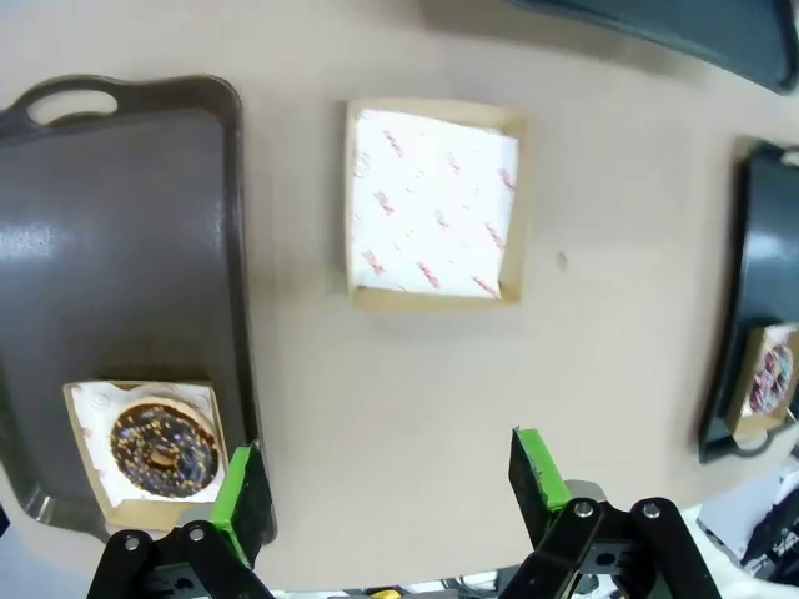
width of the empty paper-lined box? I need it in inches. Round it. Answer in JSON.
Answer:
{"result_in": 5}
